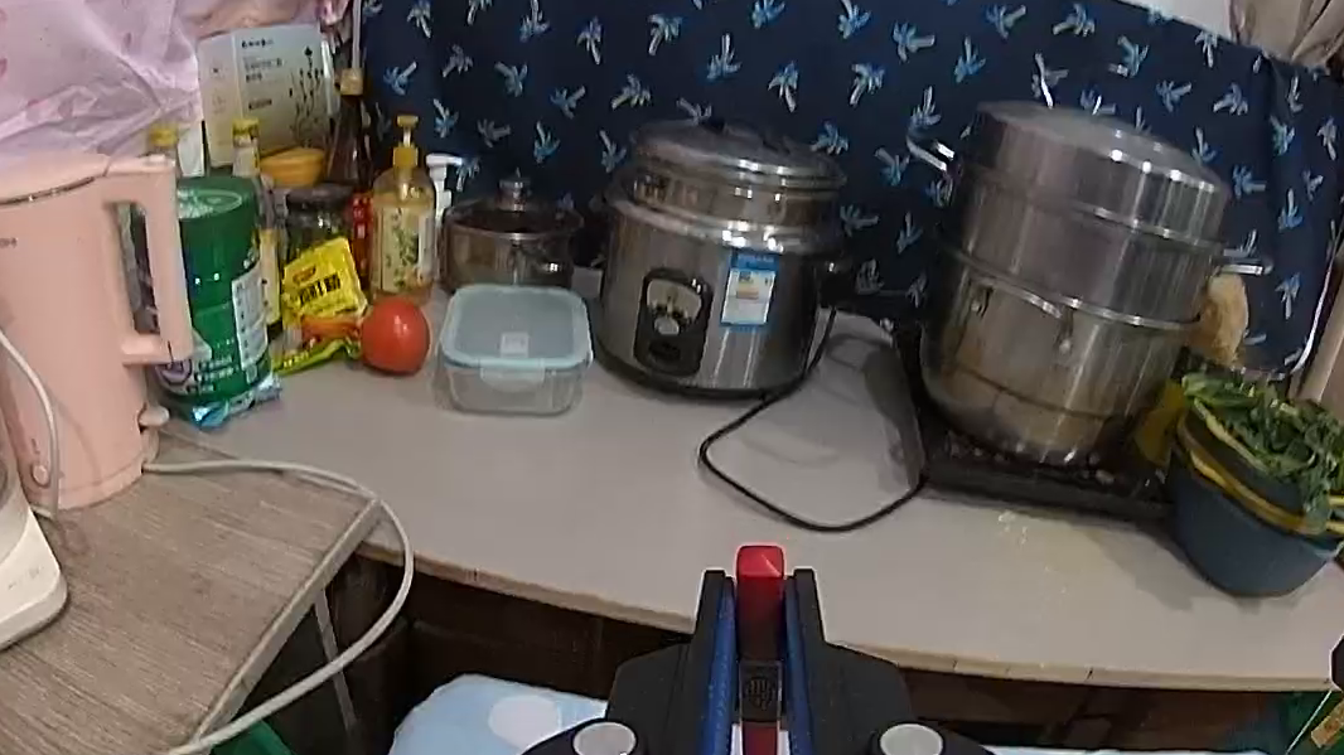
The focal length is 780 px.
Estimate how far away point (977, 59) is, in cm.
89.3
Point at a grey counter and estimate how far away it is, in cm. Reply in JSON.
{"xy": [631, 504], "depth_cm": 63.3}
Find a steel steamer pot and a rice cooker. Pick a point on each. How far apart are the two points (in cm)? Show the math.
Steel steamer pot: at (1072, 277), depth ≈ 63.6 cm
Rice cooker: at (712, 259), depth ≈ 73.2 cm
Gap across the image ≈ 31.9 cm
Depth gap = 73.2 − 63.6 = 9.6 cm
Distance = √(gap across the image² + depth gap²) = √(31.9² + 9.6²) = 33.3 cm
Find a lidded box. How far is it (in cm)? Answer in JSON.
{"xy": [511, 347], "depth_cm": 70.6}
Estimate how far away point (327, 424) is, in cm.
64.1
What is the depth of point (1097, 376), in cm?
66.6
